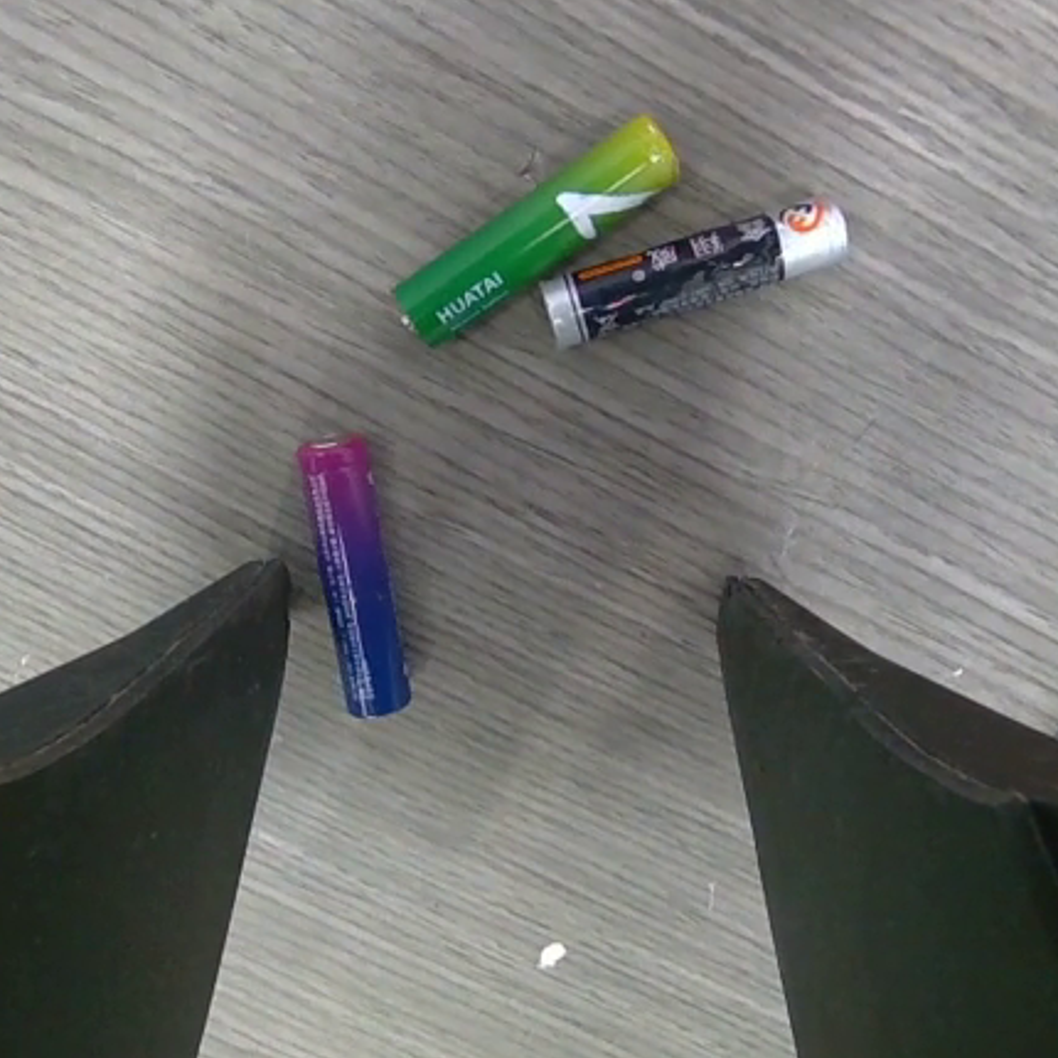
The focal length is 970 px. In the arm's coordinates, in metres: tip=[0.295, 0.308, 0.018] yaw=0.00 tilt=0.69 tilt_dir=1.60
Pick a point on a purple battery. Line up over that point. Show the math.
Purple battery: pixel (335, 466)
Spot straight below the gripper: (500, 589)
Gap right in the picture ≈ -0.024 m
Gap up in the picture ≈ 0.020 m
Picture right, in the arm's axes = (cos(yaw), sin(yaw)) = (cos(0.00), sin(0.00)) = (1.000, 0.000)
Picture up, in the arm's axes = (-sin(yaw), cos(yaw)) = (0.000, 1.000)
Move = gap right * picture right + gap up * picture up = -0.024 * (1.000, 0.000) + 0.020 * (0.000, 1.000) = (-0.024, 0.020) m
Target = tip + move = (0.295, 0.308) + (-0.024, 0.020) = (0.271, 0.328) m
Distance to move = sqrt((-0.024)^2 + 0.020^2) = 0.031 m
Lined up already (within 0.02 m)? 0.031 >= 0.02, so no
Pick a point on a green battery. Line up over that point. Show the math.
Green battery: pixel (631, 168)
Spot straight below the gripper: (500, 589)
Gap right in the picture ≈ 0.018 m
Gap up in the picture ≈ 0.062 m
Picture right, in the arm's axes = (cos(yaw), sin(yaw)) = (cos(0.00), sin(0.00)) = (1.000, 0.000)
Picture up, in the arm's axes = (-sin(yaw), cos(yaw)) = (0.000, 1.000)
Move = gap right * picture right + gap up * picture up = 0.018 * (1.000, 0.000) + 0.062 * (0.000, 1.000) = (0.018, 0.062) m
Target = tip + move = (0.295, 0.308) + (0.018, 0.062) = (0.313, 0.370) m
Distance to move = sqrt(0.018^2 + 0.062^2) = 0.065 m
Lined up already (within 0.02 m)? 0.065 >= 0.02, so no
